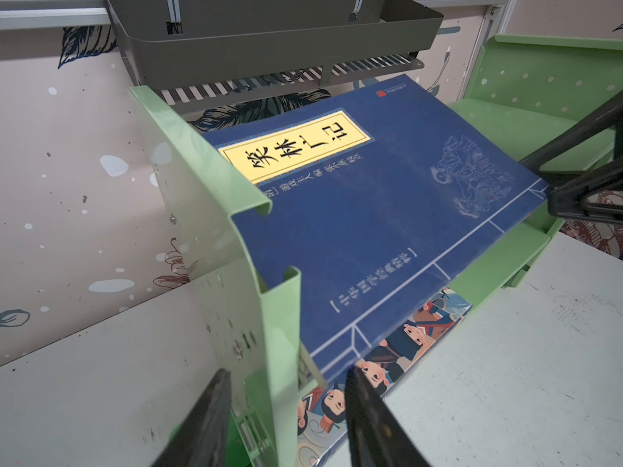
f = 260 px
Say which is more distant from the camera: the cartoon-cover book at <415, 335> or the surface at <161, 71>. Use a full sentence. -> Of the cartoon-cover book at <415, 335> and the surface at <161, 71>, the one sitting further away is the cartoon-cover book at <415, 335>.
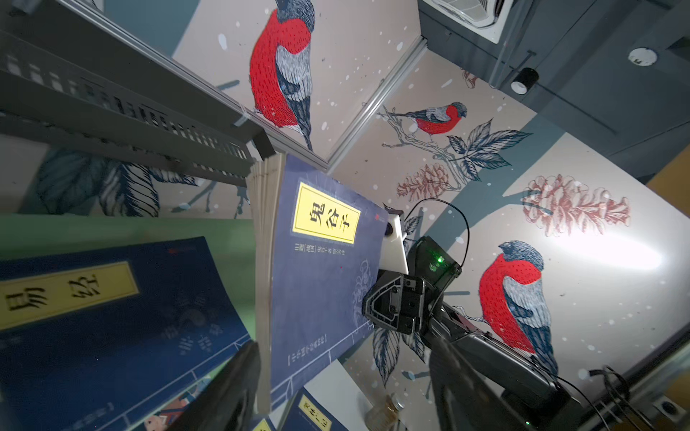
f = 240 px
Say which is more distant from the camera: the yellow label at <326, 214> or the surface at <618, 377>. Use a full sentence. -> Of the yellow label at <326, 214> and the surface at <618, 377>, the one sitting further away is the surface at <618, 377>.
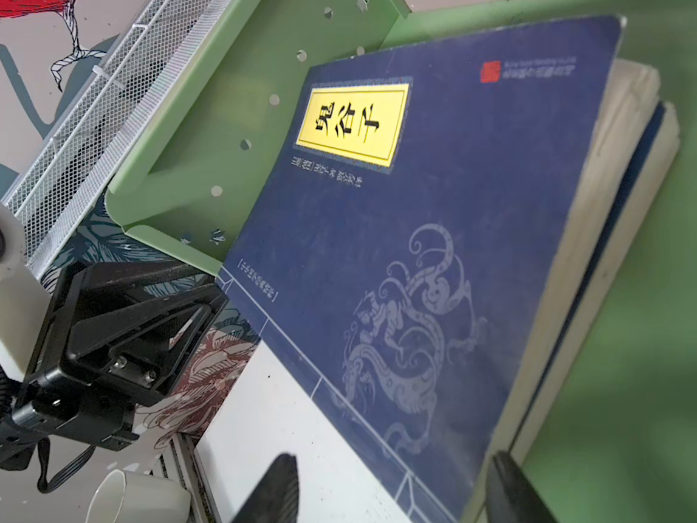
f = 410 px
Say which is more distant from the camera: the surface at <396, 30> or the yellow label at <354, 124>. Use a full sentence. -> Of the surface at <396, 30> and the yellow label at <354, 124>, the one sitting further away is the surface at <396, 30>.
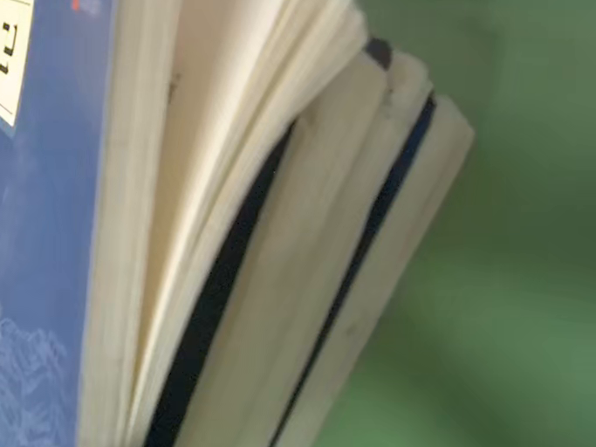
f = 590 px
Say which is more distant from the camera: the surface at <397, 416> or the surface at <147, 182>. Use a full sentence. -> Of the surface at <397, 416> and the surface at <147, 182>, the one sitting further away is the surface at <397, 416>.
